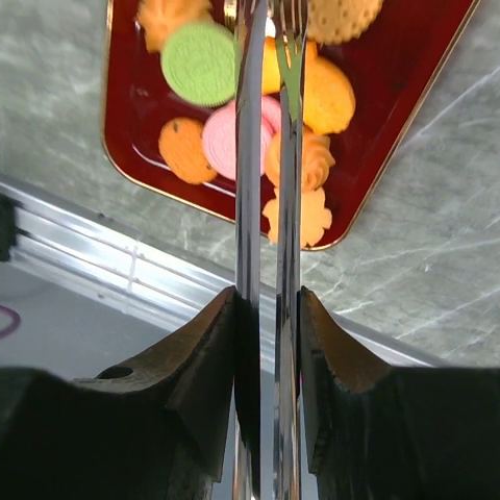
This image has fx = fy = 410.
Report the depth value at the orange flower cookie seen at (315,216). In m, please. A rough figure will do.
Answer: Roughly 0.26 meters
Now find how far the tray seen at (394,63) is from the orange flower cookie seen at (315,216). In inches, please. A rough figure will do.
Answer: Roughly 4 inches
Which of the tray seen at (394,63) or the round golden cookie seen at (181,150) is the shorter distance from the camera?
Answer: The tray
